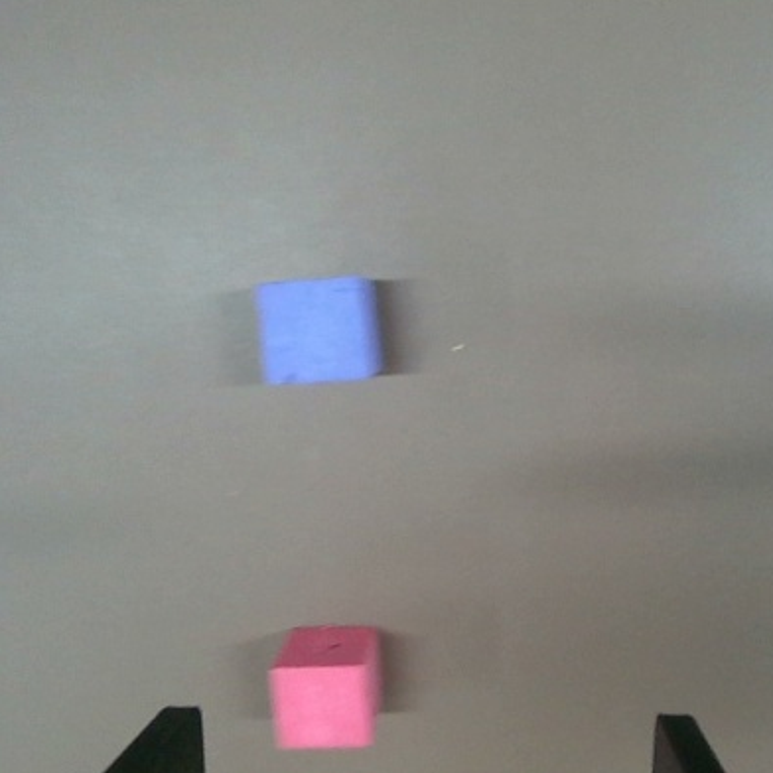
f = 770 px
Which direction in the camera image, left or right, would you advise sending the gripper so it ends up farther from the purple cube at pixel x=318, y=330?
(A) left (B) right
(B) right
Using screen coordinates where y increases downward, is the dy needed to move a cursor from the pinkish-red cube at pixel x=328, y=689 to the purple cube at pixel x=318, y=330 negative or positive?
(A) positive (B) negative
(B) negative
